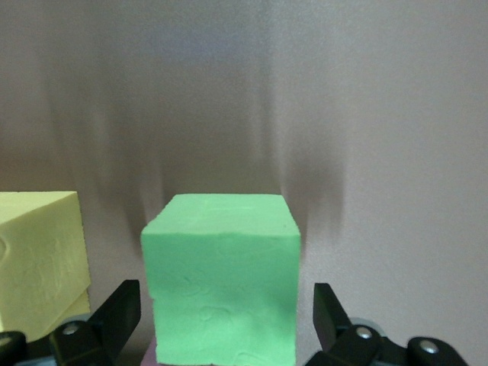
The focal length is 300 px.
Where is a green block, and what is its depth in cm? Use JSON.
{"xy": [221, 252], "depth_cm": 10.7}
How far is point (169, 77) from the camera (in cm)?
15.3
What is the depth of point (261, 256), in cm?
10.7
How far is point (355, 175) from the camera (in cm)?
16.4
